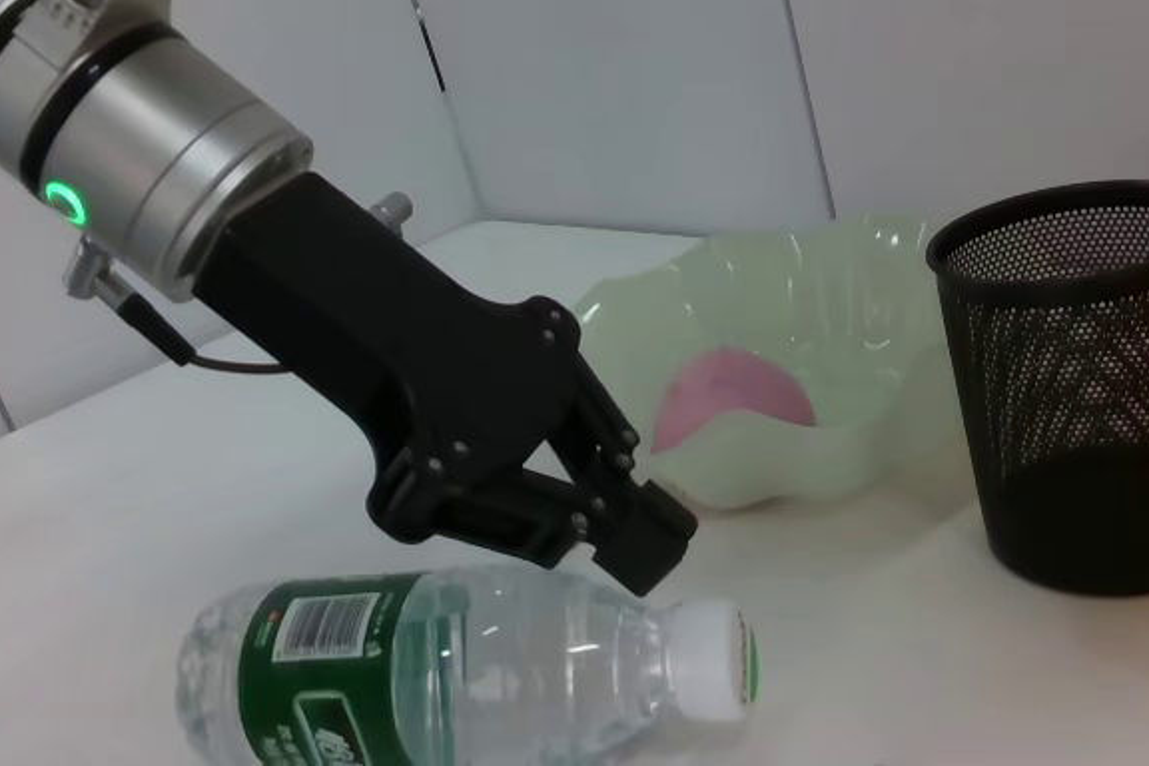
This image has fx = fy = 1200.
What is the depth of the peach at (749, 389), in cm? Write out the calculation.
Real size ≈ 5.8 cm
Opposite edges: (661, 404), (798, 381)
Size in pixels = √((798 − 661)² + (404 − 381)²) = 139 px
Depth = focal length × real size ÷ size in pixels = 1200 × 5.8 ÷ 139 = 50.1 cm
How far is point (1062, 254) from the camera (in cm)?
39.7
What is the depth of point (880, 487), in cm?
45.7
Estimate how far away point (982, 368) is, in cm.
35.9
